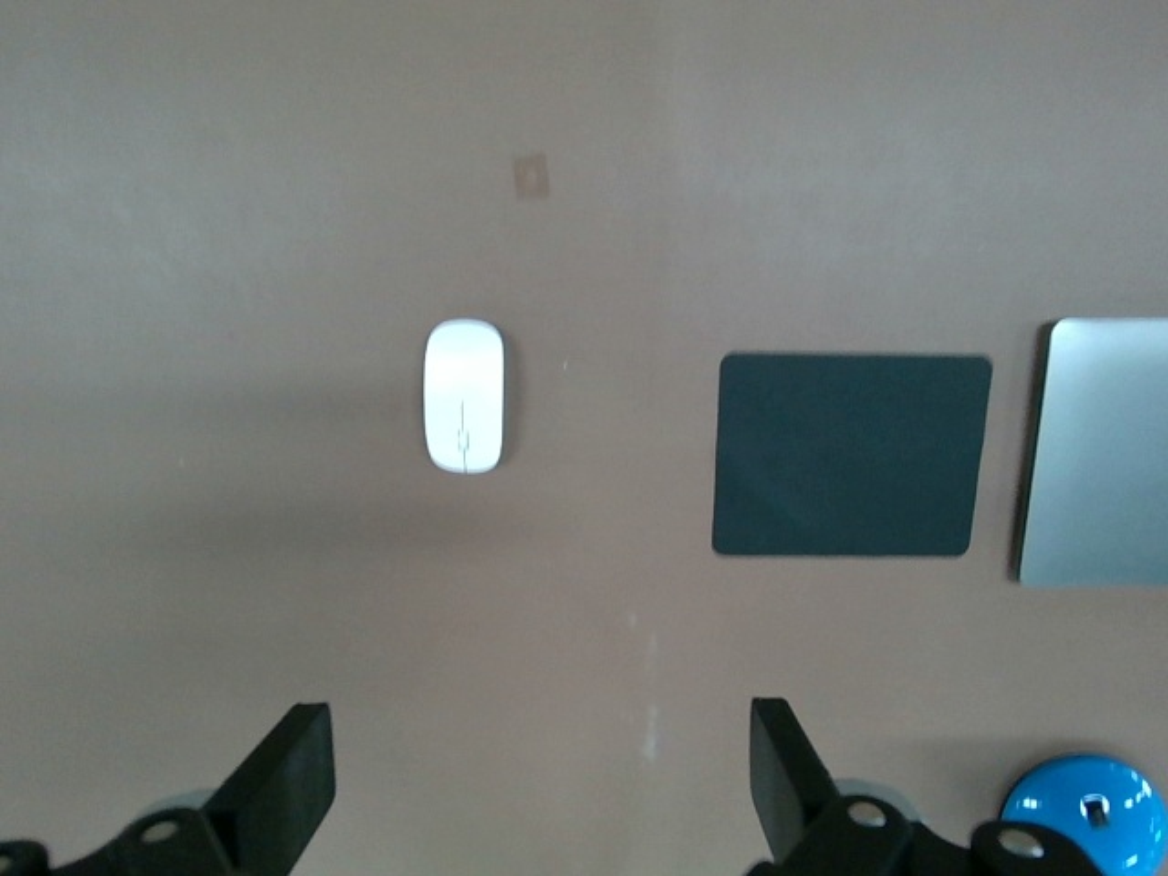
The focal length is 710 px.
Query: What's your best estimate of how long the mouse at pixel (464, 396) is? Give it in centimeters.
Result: My estimate is 11.5 cm.
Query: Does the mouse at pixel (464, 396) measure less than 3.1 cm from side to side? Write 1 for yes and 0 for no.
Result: 0
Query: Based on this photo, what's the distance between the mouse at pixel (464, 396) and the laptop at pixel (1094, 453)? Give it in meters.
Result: I'd say 0.483 m.
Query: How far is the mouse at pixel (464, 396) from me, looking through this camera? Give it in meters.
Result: Around 0.521 m.
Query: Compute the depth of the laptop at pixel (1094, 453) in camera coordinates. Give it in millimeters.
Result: Looks like 540 mm.
